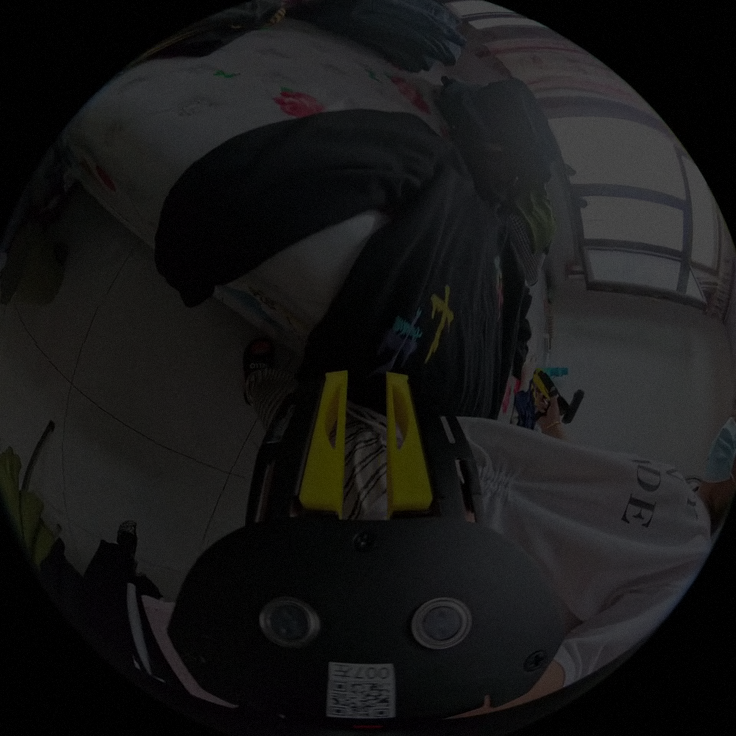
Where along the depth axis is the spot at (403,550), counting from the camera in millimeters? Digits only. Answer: 44
